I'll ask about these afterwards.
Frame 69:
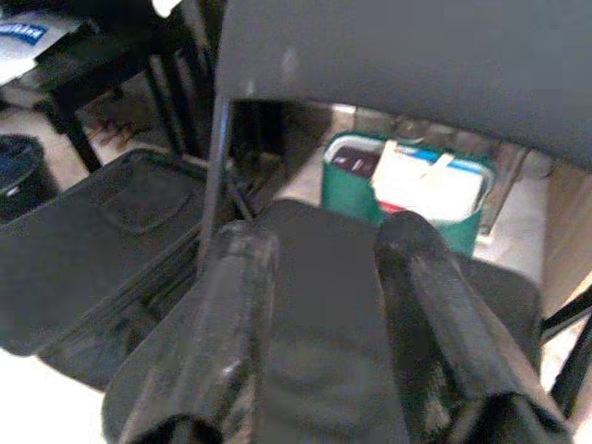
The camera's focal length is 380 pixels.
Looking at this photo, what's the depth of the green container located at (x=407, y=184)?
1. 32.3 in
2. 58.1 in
1
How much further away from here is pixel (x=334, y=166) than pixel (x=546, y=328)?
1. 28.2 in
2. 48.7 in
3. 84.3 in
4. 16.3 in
4
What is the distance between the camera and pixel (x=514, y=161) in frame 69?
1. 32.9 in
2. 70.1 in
1
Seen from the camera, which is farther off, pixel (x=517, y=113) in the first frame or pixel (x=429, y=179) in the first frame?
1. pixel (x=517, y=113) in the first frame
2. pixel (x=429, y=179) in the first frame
2
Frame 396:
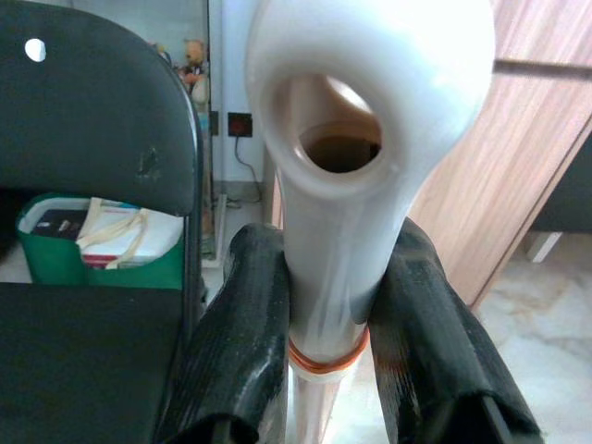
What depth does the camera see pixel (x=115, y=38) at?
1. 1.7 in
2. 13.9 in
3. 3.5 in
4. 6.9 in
2
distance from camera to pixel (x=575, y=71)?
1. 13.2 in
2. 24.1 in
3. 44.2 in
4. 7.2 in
2
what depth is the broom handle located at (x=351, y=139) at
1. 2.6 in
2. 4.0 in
1
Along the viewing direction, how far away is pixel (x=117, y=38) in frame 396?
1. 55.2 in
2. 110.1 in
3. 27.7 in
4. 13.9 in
4
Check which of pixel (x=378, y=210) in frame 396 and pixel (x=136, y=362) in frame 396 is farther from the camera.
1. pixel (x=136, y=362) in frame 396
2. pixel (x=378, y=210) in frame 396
1
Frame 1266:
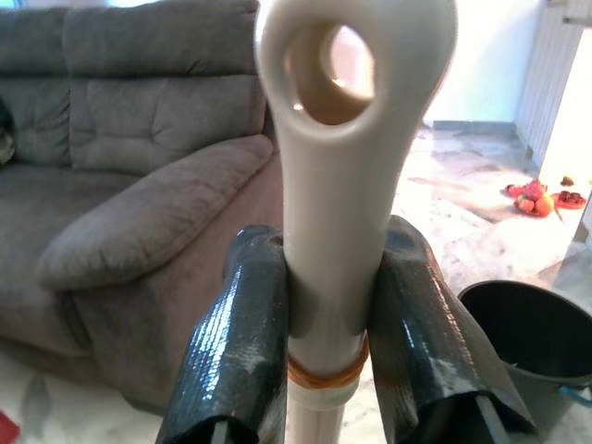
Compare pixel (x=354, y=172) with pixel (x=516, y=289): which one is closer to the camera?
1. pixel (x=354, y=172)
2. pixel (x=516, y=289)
1
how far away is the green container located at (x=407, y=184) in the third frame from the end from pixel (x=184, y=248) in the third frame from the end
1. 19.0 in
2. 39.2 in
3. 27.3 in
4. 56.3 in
1
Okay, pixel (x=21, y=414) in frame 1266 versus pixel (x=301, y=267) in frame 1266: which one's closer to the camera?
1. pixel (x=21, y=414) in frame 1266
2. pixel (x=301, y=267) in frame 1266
2
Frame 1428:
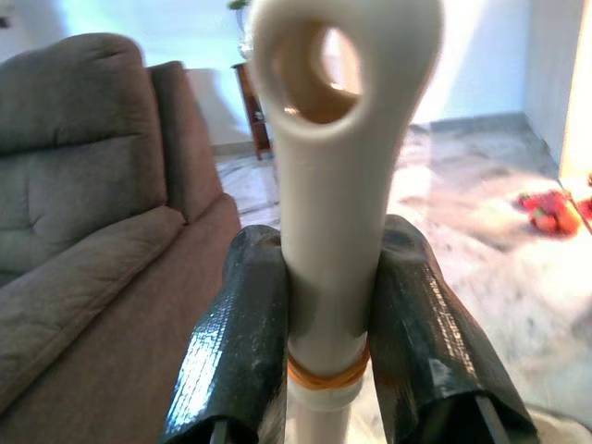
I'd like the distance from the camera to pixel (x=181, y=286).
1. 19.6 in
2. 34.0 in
2
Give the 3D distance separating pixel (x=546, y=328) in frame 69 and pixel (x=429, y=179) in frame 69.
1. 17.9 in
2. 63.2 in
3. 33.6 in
1
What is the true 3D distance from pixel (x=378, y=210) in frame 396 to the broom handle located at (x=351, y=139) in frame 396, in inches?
0.5 in
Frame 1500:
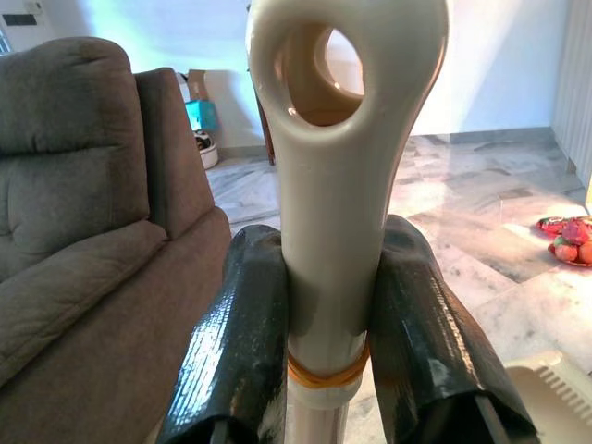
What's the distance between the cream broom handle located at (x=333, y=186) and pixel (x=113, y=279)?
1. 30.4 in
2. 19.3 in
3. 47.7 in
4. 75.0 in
1
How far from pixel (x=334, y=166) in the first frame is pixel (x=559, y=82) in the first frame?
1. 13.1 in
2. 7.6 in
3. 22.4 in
3
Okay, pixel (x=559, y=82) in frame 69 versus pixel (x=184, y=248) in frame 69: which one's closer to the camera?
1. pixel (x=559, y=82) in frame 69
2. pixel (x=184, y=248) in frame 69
1
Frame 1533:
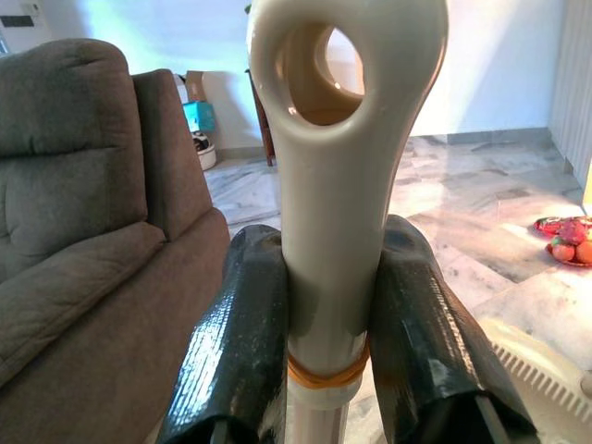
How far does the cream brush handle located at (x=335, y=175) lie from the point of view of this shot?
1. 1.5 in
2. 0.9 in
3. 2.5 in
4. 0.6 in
3
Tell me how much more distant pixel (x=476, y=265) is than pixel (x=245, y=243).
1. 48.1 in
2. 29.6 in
1
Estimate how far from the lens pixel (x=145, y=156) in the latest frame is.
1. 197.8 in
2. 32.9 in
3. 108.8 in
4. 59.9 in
2
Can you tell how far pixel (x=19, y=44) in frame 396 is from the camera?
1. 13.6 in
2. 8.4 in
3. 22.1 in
1
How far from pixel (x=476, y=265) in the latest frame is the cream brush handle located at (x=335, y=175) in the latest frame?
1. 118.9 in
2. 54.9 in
2
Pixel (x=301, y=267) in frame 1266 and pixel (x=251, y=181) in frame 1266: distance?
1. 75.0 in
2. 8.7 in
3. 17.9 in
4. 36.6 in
4
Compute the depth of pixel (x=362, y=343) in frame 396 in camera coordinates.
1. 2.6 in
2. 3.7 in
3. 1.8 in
2
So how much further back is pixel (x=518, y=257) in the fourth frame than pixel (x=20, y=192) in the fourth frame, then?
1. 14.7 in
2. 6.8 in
1
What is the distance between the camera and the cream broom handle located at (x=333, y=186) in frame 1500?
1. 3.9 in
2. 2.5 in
2
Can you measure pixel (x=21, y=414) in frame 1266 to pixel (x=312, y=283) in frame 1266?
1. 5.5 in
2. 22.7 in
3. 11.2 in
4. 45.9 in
4
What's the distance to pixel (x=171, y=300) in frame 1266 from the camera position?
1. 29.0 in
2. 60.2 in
1
